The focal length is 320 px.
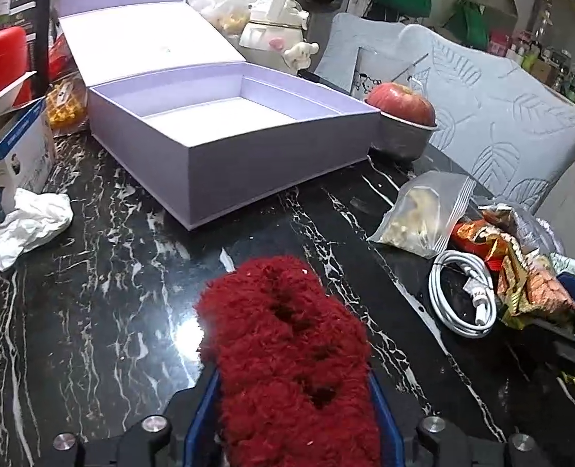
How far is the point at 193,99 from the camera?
1.223 feet

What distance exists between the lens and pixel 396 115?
0.303 meters

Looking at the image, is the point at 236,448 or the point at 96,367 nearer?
the point at 236,448

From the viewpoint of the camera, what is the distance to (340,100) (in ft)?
1.079

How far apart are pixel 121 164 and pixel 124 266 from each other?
12.7 centimetres

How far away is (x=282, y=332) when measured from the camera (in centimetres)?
10.5

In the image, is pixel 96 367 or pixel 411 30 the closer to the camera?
pixel 96 367

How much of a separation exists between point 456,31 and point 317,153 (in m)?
2.512

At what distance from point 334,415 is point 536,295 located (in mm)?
168

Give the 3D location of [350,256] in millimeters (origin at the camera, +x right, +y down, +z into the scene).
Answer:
(41, 14, 205)

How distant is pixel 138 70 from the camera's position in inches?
11.82

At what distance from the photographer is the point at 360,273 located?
0.194 m

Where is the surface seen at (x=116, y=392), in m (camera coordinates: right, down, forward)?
(-0.076, 0.067, 0.111)

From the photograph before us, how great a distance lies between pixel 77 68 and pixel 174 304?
31.7cm

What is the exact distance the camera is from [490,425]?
0.398 feet

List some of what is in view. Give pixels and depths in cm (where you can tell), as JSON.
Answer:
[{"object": "crumpled tissue", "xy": [19, 226]}, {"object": "coiled white cable", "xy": [463, 293]}, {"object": "grey bowl", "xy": [403, 123], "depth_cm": 29.9}, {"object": "black marble table", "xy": [86, 334], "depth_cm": 12.9}, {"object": "blue-white carton", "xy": [9, 159]}, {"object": "open lilac box", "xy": [236, 138], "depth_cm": 18.4}]

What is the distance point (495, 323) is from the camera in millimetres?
180

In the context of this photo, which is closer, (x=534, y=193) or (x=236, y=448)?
(x=236, y=448)
